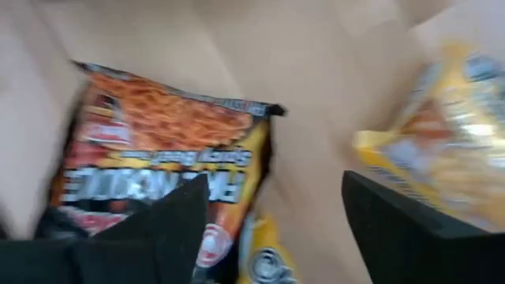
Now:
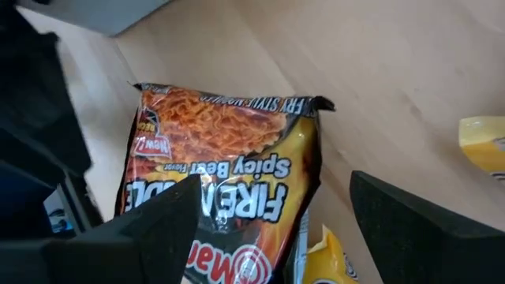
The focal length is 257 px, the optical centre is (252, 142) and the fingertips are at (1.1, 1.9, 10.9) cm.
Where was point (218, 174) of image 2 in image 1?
[183, 162]
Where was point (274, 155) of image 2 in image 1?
[237, 147]
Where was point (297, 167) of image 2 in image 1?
[255, 158]
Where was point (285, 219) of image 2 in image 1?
[243, 201]
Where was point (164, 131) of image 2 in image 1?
[127, 118]
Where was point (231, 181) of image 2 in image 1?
[194, 168]
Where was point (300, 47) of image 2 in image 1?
[247, 55]
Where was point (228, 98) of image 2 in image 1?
[196, 95]
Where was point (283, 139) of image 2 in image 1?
[248, 135]
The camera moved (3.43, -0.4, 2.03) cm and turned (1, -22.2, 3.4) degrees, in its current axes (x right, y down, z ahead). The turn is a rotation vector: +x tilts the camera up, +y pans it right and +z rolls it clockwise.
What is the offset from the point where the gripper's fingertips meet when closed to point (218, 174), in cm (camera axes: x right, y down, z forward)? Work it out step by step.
Same point in image 1: (183, 162)
Lens distortion: small
Corrected for the turn = (183, 162) rotated by (-1, 22.2, -3.4) degrees = (286, 167)
Disparity in x = 286 - 218 = 68 px
Pixels from centre = 286 - 252 = 34 px
Depth = (focal length * move right - pixels from centre * move ahead) / disparity = (257 * 3.43 - 34 * 2.03) / 68 = (881.51 - 69.02) / 68 = 812.49 / 68 = 11.9 cm
Right of the camera = (x - centre x) * depth / focal length = (218 - 252) * 11.9 / 257 = -1.6 cm
Down from the camera = (y - centre y) * depth / focal length = (174 - 142) * 11.9 / 257 = 1.5 cm
From the fingertips = (right, down, depth) - fingertips = (-1.6, 1.5, 11.9) - (1.1, 1.9, 10.9) = (-2.7, -0.4, 1.0) cm
Is that point where the fingertips would close? maybe
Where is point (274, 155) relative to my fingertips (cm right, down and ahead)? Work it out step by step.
Same point in image 1: (237, 147)
Lens distortion: small
Corrected for the turn = (237, 147) rotated by (-1, 22.2, -3.4) degrees = (340, 150)
Disparity in x = 340 - 274 = 66 px
Pixels from centre = 340 - 252 = 88 px
Depth = (focal length * move right - pixels from centre * move ahead) / disparity = (257 * 3.43 - 88 * 2.03) / 66 = (881.51 - 178.64) / 66 = 702.87 / 66 = 10.6 cm
Right of the camera = (x - centre x) * depth / focal length = (274 - 252) * 10.6 / 257 = 0.9 cm
Down from the camera = (y - centre y) * depth / focal length = (155 - 142) * 10.6 / 257 = 0.5 cm
From the fingertips = (right, down, depth) - fingertips = (0.9, 0.5, 10.6) - (1.1, 1.9, 10.9) = (-0.2, -1.4, -0.3) cm
Is that point where the fingertips would close? maybe
